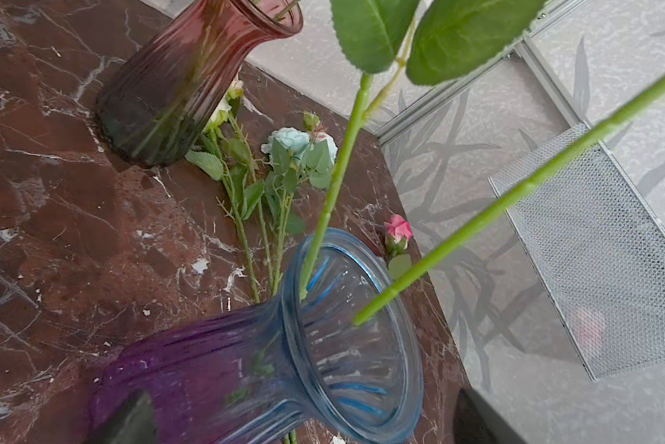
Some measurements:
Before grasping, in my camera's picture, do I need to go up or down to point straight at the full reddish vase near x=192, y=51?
up
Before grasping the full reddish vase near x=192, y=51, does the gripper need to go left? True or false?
True
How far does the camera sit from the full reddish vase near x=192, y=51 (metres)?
0.358
